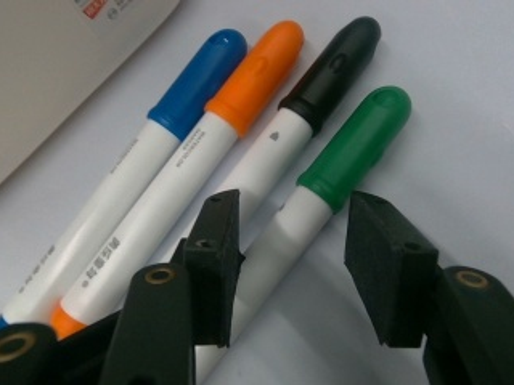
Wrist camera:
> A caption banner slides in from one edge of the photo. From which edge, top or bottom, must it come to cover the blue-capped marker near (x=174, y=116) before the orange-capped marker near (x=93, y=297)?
top
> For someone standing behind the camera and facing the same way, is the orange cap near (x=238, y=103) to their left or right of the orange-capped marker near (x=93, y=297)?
right
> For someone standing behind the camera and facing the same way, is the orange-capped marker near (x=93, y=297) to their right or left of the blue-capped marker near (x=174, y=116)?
left
